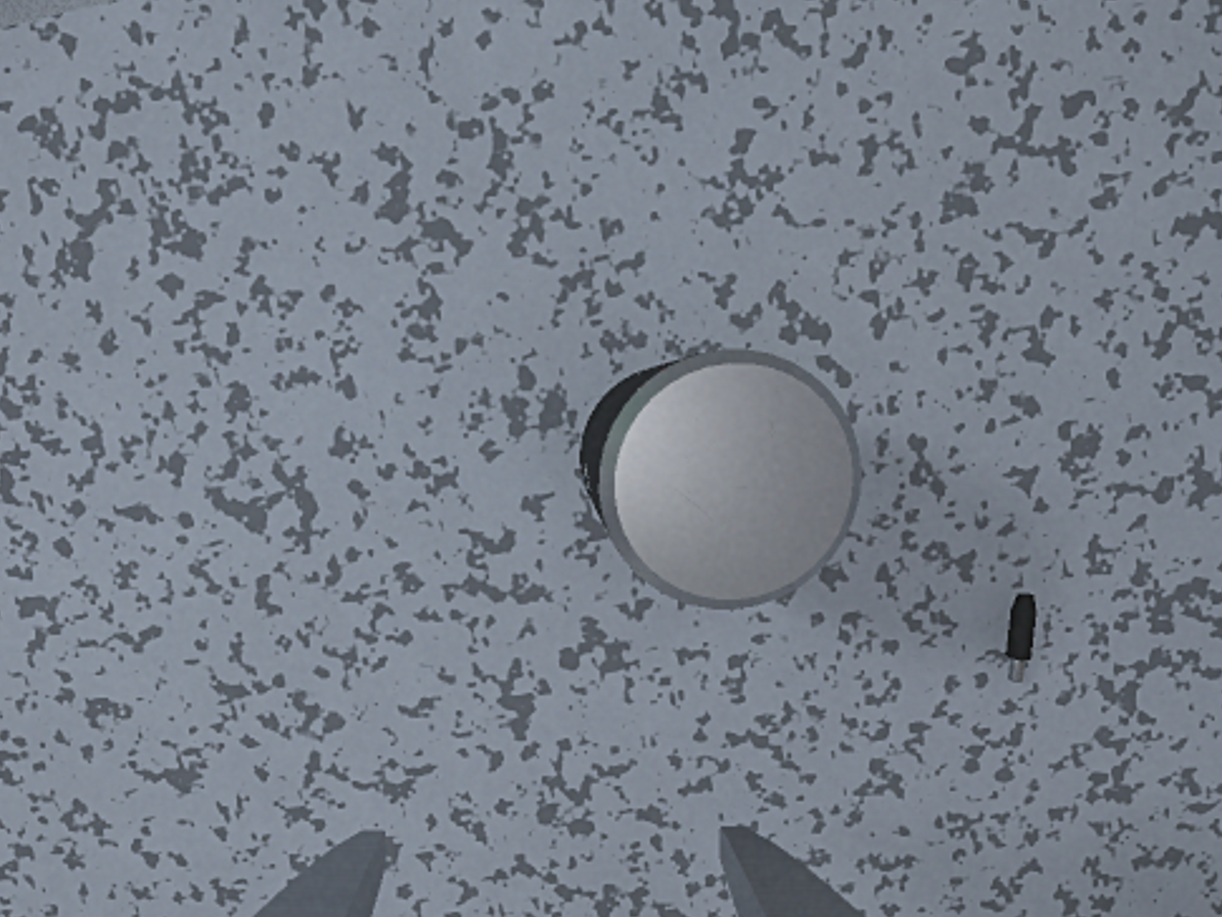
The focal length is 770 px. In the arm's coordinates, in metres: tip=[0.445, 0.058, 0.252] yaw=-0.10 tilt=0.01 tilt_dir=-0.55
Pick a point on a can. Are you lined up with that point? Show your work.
Can: pixel (721, 477)
Where the gripper would land: (545, 635)
Offset right in the picture ≈ 0.049 m
Offset up in the picture ≈ 0.078 m
Picture right, in the arm's axes = (cos(yaw), sin(yaw)) = (cos(-0.10), sin(-0.10)) = (0.995, -0.100)
Picture up, in the arm's axes = (-sin(yaw), cos(yaw)) = (0.100, 0.995)
Move = offset right × picture right + offset up × picture up = 0.049 × (0.995, -0.100) + 0.078 × (0.100, 0.995) = (0.057, 0.073) m
Goal = tip + move = (0.445, 0.058) + (0.057, 0.073) = (0.502, 0.131) m
Distance to move = √(0.057² + 0.073²) = 0.093 m
Lined up (within 0.02 m)? 0.093 ≥ 0.02, so no
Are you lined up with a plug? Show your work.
Plug: pixel (1021, 636)
Where the gripper would land: (545, 635)
Offset right in the picture ≈ 0.200 m
Offset up in the picture ≈ -0.002 m
Picture right, in the arm's axes = (cos(yaw), sin(yaw)) = (cos(-0.10), sin(-0.10)) = (0.995, -0.100)
Picture up, in the arm's axes = (-sin(yaw), cos(yaw)) = (0.100, 0.995)
Move = offset right × picture right + offset up × picture up = 0.200 × (0.995, -0.100) + (-0.002) × (0.100, 0.995) = (0.199, -0.022) m
Goal = tip + move = (0.445, 0.058) + (0.199, -0.022) = (0.644, 0.036) m
Distance to move = √(0.199² + (-0.022)²) = 0.200 m
Lined up (within 0.02 m)? 0.200 ≥ 0.02, so no
